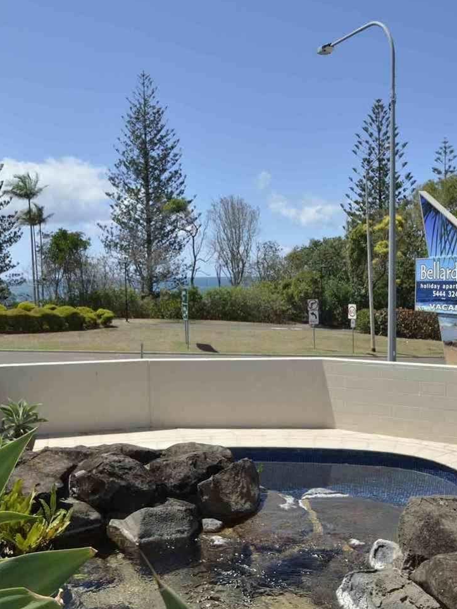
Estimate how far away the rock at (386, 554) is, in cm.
541.8
